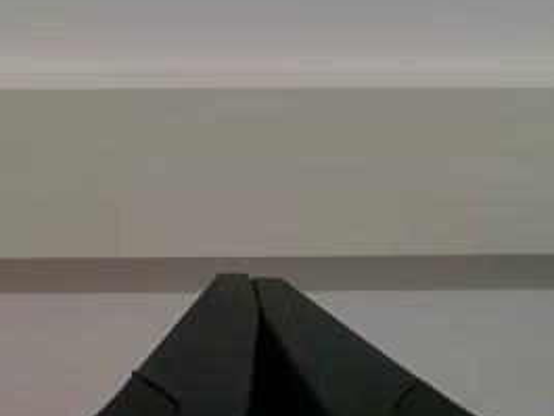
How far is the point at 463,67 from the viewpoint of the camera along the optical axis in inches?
16.87

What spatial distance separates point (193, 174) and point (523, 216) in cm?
17.5

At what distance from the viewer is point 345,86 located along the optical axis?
414mm

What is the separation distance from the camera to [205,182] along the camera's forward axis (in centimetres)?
42.7

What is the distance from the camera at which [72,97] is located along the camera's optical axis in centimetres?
39.9

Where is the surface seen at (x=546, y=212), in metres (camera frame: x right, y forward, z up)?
(0.139, 0.456, -0.001)

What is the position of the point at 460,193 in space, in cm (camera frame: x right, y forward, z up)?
(9.4, 44.5, 0.8)

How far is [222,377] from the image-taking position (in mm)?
74

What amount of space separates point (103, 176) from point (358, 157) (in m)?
0.131

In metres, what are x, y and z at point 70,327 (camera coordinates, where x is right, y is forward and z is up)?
(-0.114, 0.451, -0.066)

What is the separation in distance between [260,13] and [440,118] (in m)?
0.104

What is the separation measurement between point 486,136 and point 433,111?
0.031m

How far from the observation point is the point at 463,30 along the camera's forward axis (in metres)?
0.421

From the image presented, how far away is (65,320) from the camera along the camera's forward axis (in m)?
0.449

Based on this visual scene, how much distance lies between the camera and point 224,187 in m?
0.429

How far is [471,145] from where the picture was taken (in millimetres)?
435

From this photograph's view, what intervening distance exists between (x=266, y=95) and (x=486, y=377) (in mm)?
211
